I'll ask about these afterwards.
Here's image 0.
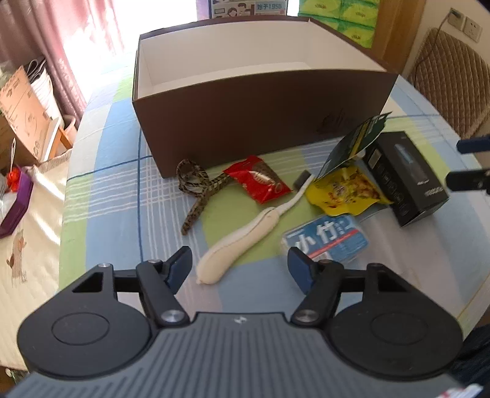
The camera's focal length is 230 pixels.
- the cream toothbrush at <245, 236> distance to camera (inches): 8.6
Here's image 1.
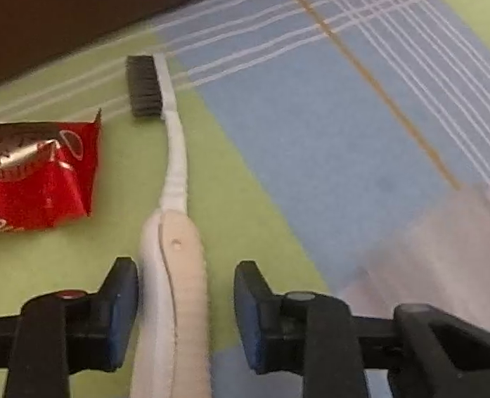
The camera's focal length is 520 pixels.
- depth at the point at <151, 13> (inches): 8.5
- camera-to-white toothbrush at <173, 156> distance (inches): 7.3
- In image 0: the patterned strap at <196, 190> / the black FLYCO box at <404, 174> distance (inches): 10.0
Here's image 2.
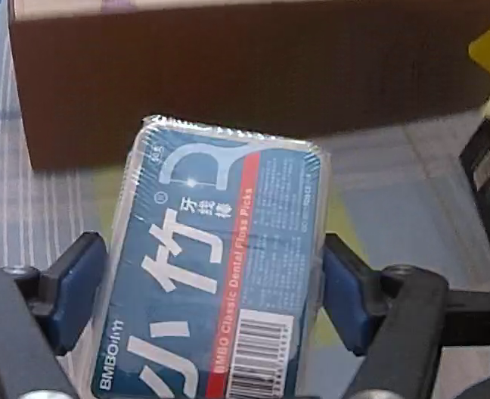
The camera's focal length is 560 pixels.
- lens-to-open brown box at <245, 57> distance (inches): 11.1
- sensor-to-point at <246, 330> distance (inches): 5.1
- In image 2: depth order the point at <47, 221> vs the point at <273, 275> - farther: point at <47, 221>
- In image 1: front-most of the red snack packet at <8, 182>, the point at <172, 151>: red snack packet at <8, 182>
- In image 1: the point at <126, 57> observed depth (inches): 8.2
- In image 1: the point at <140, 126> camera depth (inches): 7.7
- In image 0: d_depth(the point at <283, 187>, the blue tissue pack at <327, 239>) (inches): 2.2
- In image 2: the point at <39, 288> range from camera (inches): 4.2
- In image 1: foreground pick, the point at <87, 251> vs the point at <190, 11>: point at <87, 251>
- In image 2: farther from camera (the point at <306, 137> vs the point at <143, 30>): point at <306, 137>
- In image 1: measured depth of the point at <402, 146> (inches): 8.1
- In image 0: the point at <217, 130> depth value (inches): 9.2
